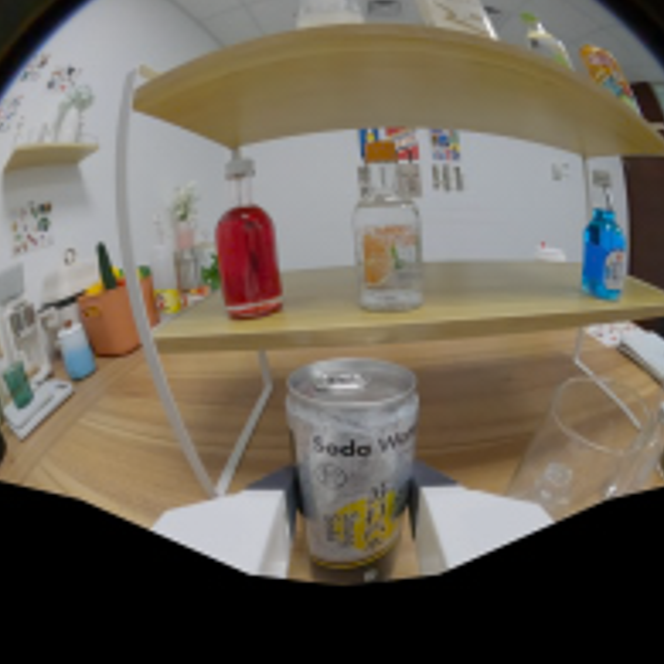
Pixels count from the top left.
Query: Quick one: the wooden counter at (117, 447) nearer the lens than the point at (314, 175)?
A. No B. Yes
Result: B. Yes
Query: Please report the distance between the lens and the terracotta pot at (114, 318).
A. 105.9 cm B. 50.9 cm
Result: B. 50.9 cm
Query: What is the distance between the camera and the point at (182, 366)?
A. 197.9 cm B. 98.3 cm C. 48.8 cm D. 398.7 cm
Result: C. 48.8 cm
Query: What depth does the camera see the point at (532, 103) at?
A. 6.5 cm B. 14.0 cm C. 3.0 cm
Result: B. 14.0 cm
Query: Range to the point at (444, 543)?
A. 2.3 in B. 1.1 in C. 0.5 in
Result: A. 2.3 in
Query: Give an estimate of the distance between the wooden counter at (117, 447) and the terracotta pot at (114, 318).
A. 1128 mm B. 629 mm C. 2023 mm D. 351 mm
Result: D. 351 mm
